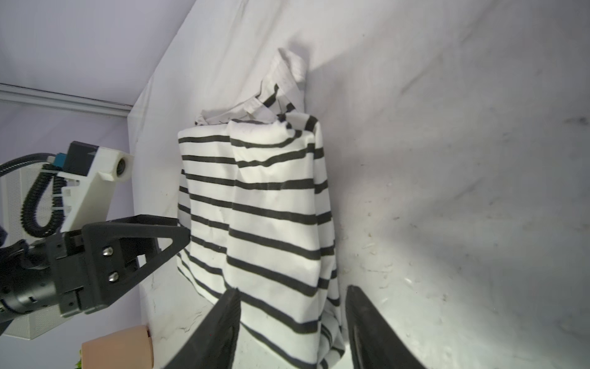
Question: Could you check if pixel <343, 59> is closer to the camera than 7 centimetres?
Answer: no

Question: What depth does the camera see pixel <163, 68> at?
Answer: approximately 35.5 centimetres

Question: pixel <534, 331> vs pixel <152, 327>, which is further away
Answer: pixel <152, 327>

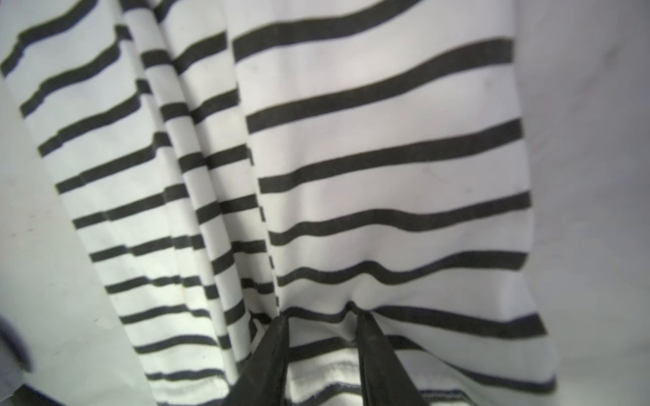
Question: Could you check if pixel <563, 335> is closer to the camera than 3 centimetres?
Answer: no

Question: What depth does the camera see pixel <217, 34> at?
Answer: approximately 7.5 centimetres

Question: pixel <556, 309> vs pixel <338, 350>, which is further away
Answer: pixel <338, 350>

